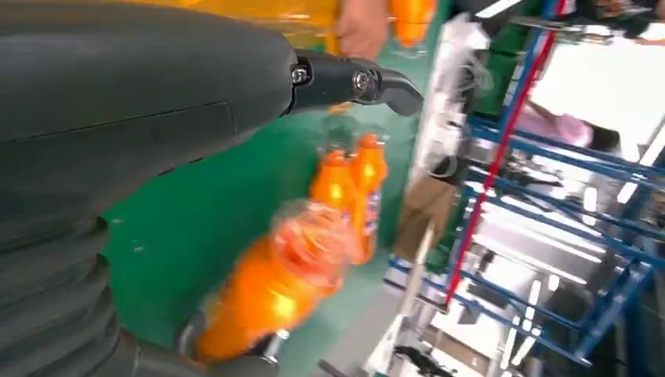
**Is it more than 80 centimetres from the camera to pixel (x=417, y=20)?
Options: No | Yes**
No

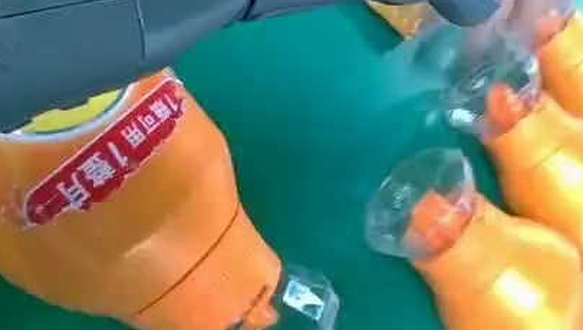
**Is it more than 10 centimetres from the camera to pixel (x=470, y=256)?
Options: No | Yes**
Yes

